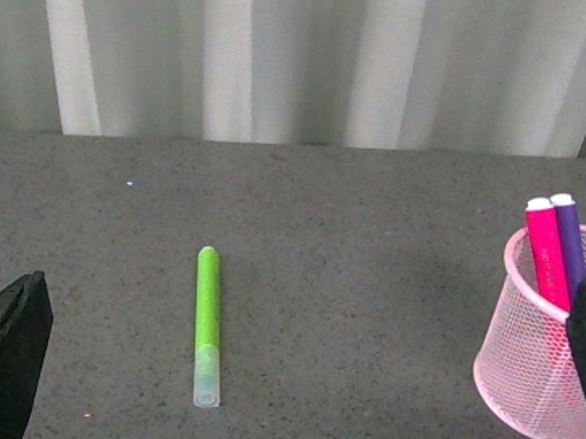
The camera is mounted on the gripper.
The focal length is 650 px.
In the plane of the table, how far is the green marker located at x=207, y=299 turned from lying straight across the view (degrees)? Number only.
84

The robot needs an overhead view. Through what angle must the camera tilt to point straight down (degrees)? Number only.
54

